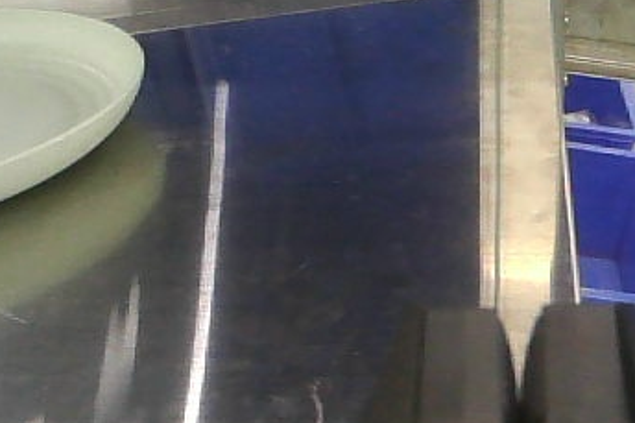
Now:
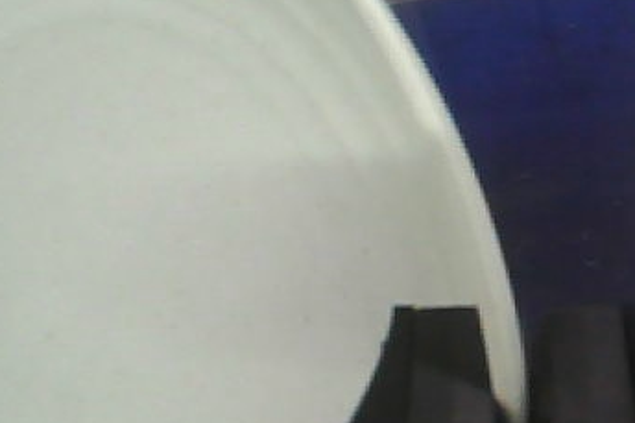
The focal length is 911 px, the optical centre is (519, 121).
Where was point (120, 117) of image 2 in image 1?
out of view
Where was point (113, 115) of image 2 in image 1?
out of view
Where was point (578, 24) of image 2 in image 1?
[369, 35]
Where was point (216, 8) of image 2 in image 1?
out of view
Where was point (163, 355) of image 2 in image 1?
out of view
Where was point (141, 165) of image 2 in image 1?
out of view
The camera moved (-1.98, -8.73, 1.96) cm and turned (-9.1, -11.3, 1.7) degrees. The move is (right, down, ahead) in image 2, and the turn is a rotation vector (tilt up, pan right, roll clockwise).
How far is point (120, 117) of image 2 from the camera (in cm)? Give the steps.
Match in image 1: out of view, so can't triangulate
Estimated depth ~ 16.0 cm
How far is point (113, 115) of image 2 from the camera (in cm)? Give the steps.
Match in image 1: out of view, so can't triangulate
Estimated depth ~ 16.1 cm
